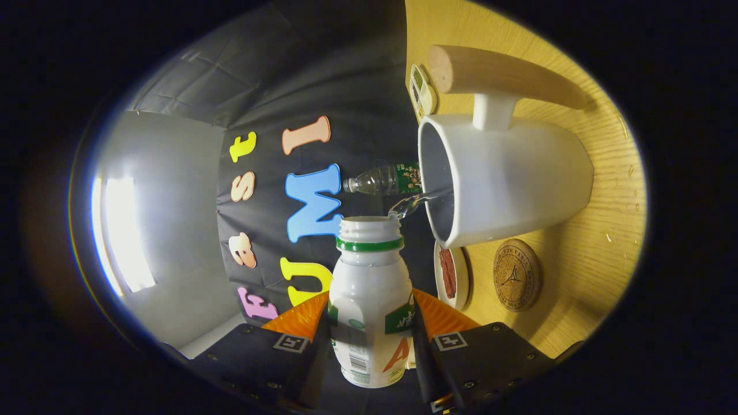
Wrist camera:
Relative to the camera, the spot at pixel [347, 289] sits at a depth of 96 mm.
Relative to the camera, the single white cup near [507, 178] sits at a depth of 57 mm.
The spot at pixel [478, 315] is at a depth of 231 mm.
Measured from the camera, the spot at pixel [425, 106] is 358 mm away.
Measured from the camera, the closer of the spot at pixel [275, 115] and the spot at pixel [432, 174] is the spot at pixel [432, 174].
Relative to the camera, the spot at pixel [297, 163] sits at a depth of 844 mm.
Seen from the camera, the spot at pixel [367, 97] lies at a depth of 763 mm.
